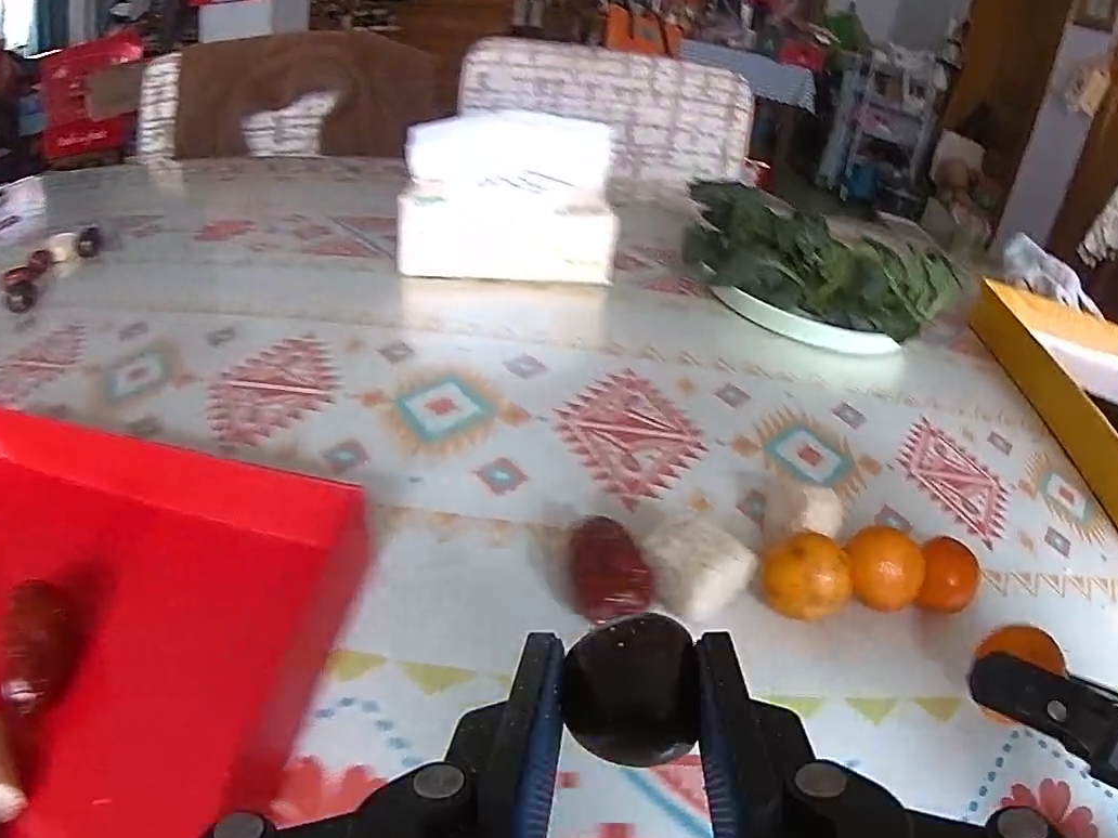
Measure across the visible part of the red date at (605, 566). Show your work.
Physical size ≈ 2.8 cm
Endpoints: (567, 577), (646, 556)
Size in pixels = √((646 - 567)² + (577 - 556)²) = 82 px
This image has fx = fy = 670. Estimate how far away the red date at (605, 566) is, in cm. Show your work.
Distance = focal length · physical size / size in pixels = 670 · 2.8 / 82 = 22.9 cm
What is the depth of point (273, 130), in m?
0.746
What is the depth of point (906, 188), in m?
3.368
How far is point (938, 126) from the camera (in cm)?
323.0
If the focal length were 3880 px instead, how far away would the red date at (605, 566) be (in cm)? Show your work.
Distance = focal length · physical size / size in pixels = 3880 · 2.8 / 82 = 132.5 cm
